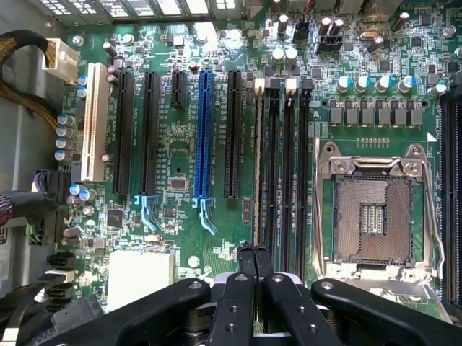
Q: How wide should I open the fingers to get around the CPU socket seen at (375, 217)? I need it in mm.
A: 78
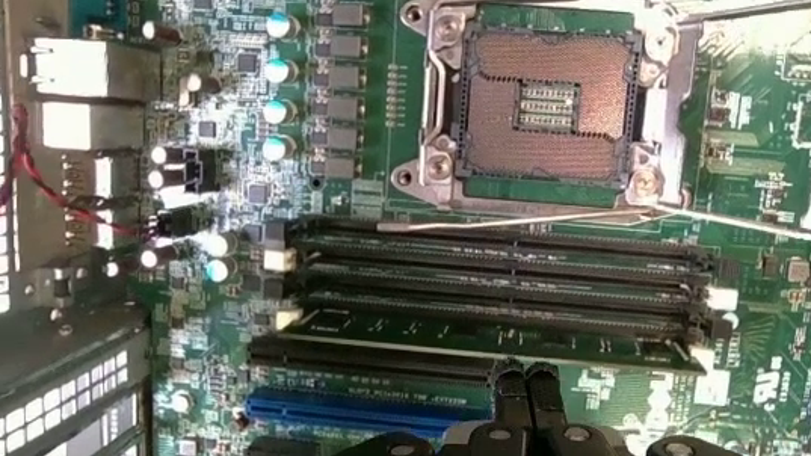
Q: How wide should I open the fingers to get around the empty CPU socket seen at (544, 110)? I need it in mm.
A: 57
